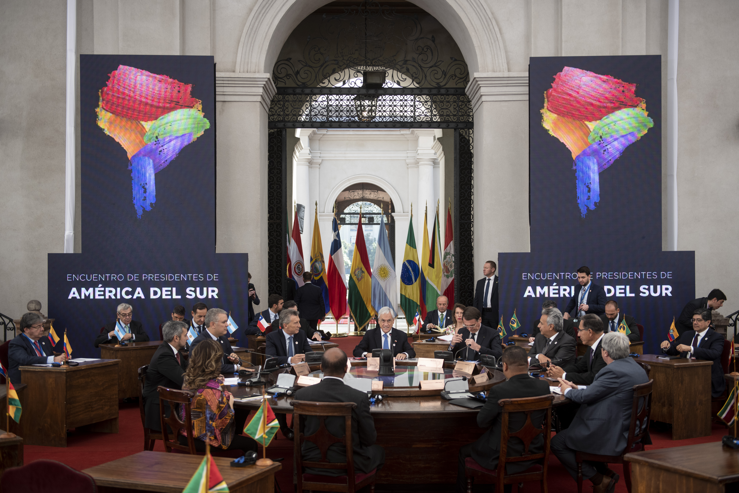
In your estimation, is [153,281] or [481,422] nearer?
[481,422]

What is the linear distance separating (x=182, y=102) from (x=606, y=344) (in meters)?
5.99

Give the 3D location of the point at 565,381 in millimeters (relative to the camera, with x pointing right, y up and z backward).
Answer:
(1336, -916, -4035)

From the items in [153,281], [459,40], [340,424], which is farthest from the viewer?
[459,40]

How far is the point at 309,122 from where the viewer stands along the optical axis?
9.20 meters

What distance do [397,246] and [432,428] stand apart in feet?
48.1

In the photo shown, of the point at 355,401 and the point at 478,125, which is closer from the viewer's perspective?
the point at 355,401

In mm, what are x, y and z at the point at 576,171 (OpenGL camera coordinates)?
(2692, 975, -7711)

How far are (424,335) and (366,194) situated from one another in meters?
12.9

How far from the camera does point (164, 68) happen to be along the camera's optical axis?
7.59m

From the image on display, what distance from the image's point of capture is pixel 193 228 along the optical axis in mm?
7555

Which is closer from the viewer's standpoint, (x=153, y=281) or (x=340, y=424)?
(x=340, y=424)

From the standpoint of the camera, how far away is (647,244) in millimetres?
7594

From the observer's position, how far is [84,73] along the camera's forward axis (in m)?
7.51

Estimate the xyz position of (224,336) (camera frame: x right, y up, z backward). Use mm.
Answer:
(-1474, -922, -6047)

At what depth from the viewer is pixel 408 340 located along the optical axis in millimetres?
11594

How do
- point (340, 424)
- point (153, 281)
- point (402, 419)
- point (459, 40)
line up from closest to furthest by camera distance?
point (340, 424) < point (402, 419) < point (153, 281) < point (459, 40)

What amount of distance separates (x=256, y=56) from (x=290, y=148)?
7.77 m

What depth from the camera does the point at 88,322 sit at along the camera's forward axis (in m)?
7.38

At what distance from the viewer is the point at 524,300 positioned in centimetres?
753

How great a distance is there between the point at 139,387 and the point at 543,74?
6046 mm

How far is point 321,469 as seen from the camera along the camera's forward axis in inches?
128

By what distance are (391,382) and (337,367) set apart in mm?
809
